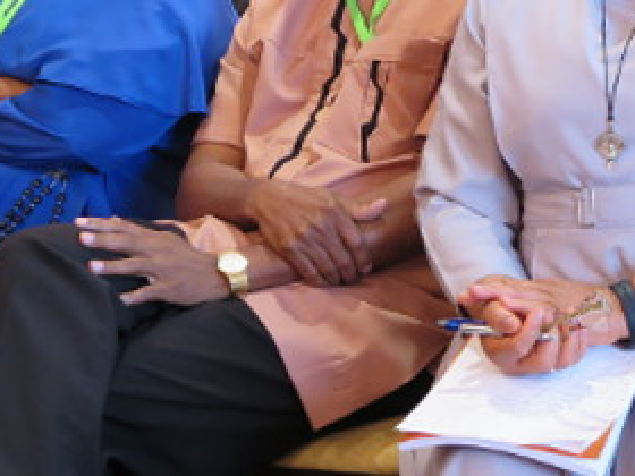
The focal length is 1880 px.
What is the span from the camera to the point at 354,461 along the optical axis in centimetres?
257

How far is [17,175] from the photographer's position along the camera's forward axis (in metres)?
2.98

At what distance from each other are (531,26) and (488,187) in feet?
0.74

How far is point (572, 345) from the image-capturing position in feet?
7.54

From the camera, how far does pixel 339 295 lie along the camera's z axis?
2.67m

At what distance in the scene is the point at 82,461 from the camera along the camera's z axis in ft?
8.03

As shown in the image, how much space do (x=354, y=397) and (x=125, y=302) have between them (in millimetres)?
344

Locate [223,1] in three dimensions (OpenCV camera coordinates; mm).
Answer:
(-159, -401, 3174)

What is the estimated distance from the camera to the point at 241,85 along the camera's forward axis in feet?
9.73

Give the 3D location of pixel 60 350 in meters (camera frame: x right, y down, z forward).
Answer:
(-0.34, 0.15, 2.48)

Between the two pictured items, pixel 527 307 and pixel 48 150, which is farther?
pixel 48 150

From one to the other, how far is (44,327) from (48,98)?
0.55 m

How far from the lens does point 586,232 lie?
2.47m

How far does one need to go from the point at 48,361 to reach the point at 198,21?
796 mm

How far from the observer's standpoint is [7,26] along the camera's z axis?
3093mm

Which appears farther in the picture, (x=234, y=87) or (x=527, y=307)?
(x=234, y=87)

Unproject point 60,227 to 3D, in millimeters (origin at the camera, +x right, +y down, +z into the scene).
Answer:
(-358, -14, 2622)

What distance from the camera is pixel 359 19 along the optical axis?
2.86m

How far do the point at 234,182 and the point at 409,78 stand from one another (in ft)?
1.00

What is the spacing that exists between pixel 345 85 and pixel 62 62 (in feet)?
1.49

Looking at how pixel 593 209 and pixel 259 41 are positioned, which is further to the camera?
pixel 259 41
